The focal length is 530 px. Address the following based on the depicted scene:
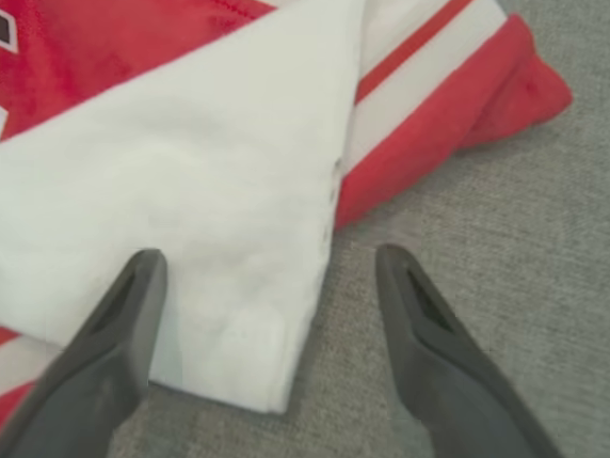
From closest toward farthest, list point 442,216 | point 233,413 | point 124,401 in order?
point 124,401
point 233,413
point 442,216

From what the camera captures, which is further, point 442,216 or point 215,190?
point 442,216

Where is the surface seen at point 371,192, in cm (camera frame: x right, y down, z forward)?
(1.5, -0.8, 11.8)

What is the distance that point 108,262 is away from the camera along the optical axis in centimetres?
10.4

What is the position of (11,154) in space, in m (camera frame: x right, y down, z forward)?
(-0.066, -0.017, 0.111)

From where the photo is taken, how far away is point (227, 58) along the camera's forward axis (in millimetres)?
116

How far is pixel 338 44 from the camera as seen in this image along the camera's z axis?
4.58 inches

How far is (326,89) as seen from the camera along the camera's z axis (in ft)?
0.373

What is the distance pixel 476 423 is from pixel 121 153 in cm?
8.5

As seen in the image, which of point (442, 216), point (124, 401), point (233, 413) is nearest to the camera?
point (124, 401)

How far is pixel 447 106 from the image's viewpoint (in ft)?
0.388

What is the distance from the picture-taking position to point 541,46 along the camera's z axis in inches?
6.41

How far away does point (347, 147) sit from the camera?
0.376 ft

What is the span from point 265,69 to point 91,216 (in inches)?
1.94

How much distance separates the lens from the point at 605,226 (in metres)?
0.131

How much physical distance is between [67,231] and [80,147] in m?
0.020

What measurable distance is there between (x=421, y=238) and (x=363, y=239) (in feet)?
0.045

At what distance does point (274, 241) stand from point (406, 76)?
0.048 metres

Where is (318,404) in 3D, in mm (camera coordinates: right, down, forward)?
(3, 36, 109)

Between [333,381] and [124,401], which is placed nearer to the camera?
[124,401]

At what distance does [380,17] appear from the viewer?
0.121 metres

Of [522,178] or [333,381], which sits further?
[522,178]

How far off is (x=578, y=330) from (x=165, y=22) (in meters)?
0.121
